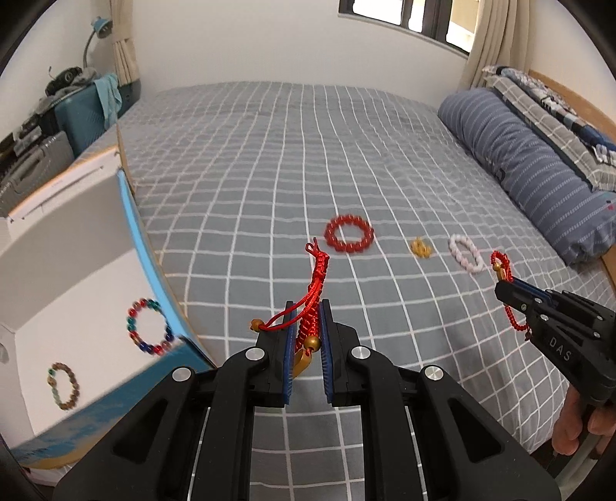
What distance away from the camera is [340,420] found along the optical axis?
6.89 inches

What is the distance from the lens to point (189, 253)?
0.278m

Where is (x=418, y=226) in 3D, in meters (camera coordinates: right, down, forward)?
(0.189, -0.046, 0.365)

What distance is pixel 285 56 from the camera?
0.782 metres

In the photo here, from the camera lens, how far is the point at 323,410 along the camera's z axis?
18.2 centimetres

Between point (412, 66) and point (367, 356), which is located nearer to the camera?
point (367, 356)

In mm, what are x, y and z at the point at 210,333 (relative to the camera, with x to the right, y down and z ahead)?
(-97, 82, 216)

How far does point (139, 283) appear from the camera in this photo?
0.239 m

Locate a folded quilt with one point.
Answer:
[558, 112]

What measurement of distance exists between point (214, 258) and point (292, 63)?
1007mm

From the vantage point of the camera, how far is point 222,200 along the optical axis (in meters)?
0.361

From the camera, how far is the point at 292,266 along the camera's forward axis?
0.929ft

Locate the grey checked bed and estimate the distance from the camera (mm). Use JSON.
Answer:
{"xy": [269, 173], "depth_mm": 434}

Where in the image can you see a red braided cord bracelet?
(316, 285)

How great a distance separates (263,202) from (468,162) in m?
0.752

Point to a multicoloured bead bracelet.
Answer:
(150, 328)

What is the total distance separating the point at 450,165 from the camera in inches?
23.58

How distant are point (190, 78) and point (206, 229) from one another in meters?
1.019

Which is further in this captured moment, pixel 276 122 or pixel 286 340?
pixel 276 122

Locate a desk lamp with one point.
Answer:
[100,28]

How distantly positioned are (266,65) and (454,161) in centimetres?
87.9

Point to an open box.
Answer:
(77, 269)
